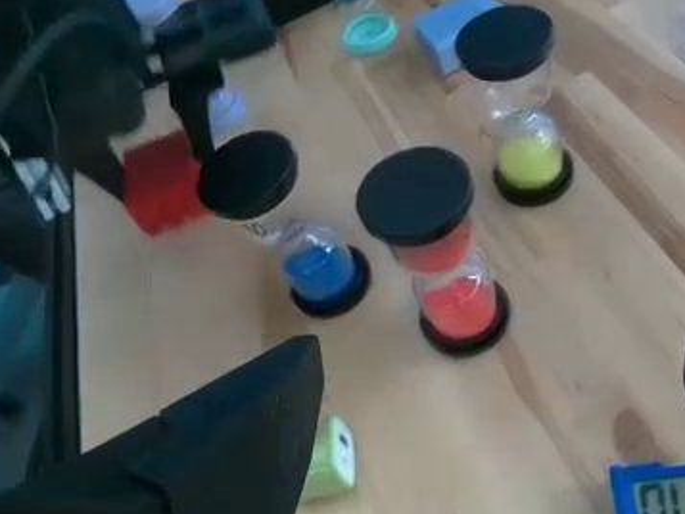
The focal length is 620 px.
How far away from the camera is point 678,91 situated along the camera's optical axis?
34.5cm

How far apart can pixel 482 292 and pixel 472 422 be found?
0.06 meters

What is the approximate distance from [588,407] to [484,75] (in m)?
0.16

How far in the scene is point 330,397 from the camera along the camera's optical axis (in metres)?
0.32

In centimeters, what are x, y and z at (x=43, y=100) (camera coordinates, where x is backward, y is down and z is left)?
(-28.6, -6.6, 12.3)

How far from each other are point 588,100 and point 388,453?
0.800ft

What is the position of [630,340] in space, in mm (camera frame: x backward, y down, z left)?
(-271, 39, -134)

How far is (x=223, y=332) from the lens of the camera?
36.9 cm

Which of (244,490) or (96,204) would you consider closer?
(244,490)

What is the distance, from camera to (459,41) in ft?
0.94

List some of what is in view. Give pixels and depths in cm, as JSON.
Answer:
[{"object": "green plug", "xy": [332, 457], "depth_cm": 26.9}, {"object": "blue timer", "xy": [674, 509], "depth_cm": 21.5}]

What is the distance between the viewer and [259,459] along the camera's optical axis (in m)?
0.08

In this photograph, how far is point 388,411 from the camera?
0.30m

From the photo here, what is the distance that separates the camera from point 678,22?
345 millimetres

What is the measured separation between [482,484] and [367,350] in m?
0.09

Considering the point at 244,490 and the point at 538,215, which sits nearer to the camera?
the point at 244,490

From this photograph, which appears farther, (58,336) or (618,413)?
(58,336)

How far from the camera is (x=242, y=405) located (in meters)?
0.08
